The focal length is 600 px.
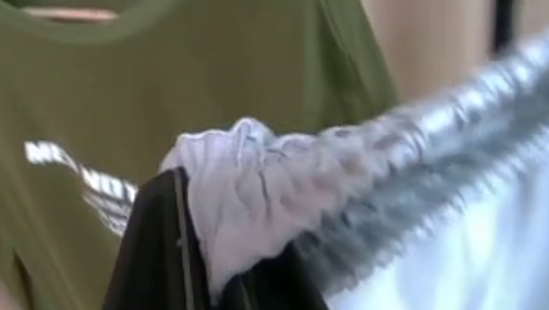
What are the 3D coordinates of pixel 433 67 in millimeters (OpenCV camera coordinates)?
(216, -121, 931)

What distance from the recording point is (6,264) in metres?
0.605

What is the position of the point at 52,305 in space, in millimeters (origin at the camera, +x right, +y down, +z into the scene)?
(-246, 165, 623)

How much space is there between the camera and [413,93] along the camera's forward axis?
943 millimetres

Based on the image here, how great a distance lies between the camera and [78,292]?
1.882 feet

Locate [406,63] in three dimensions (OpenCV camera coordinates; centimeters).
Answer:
(17.2, -12.3, 90.1)

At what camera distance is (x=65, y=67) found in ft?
1.185

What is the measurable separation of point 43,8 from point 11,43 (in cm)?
4.7

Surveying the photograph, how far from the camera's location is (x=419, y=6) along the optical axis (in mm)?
864

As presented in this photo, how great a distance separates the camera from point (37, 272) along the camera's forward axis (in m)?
0.585

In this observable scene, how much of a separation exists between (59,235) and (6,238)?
0.095 meters

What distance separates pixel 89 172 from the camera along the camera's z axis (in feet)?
1.404

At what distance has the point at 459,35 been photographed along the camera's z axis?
0.918 meters

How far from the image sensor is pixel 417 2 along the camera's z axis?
33.89 inches
